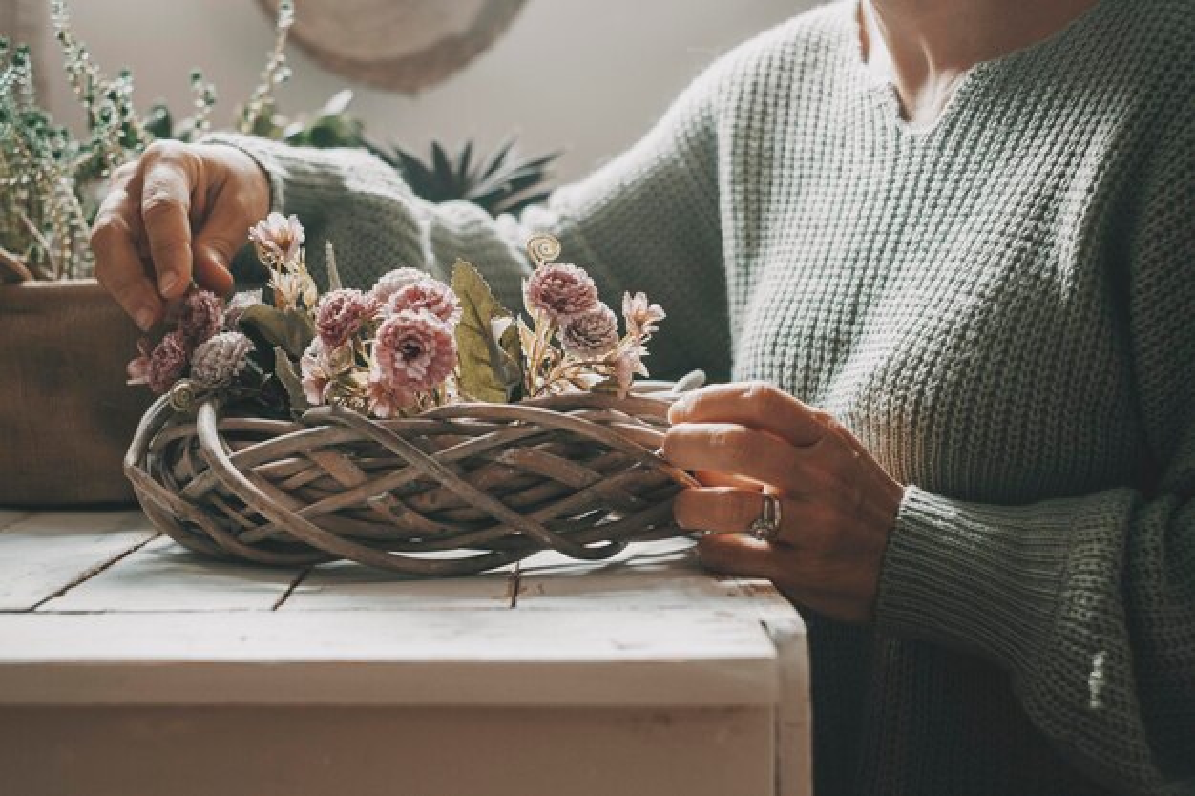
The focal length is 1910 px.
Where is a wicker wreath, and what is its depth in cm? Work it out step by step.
Position in the image: (411, 481)
Edges: (136, 485), (690, 478)
Span in pixels = √((690 − 136)² + (485 − 478)²) = 554 px
Real span ≈ 28.0 cm
Distance from the camera = focal length × real span ÷ span in pixels = 1910 × 28.0 ÷ 554 = 96.5 cm
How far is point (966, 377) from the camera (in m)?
1.134
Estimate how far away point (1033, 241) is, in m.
1.149
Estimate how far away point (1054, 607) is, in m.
1.006
